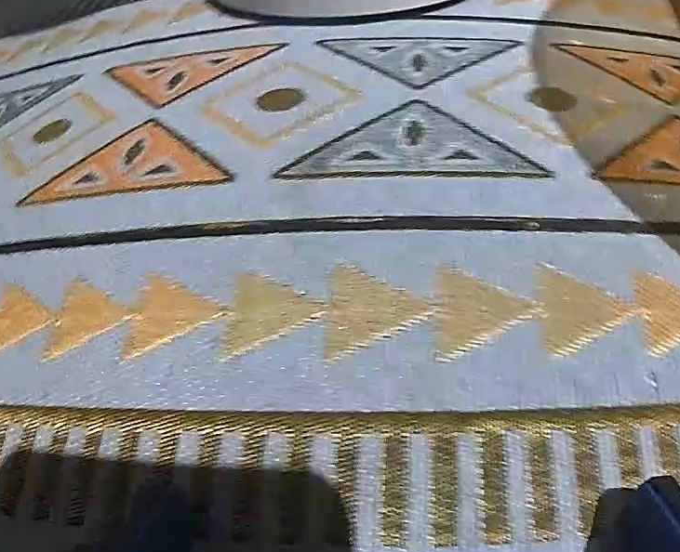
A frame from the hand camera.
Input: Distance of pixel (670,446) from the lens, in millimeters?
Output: 110 mm
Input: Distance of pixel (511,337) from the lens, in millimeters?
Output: 133 mm
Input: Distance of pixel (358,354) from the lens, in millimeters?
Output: 135 mm
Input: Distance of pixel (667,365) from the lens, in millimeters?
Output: 123 mm
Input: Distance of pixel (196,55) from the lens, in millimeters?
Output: 236 mm
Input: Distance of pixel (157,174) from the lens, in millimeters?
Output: 185 mm
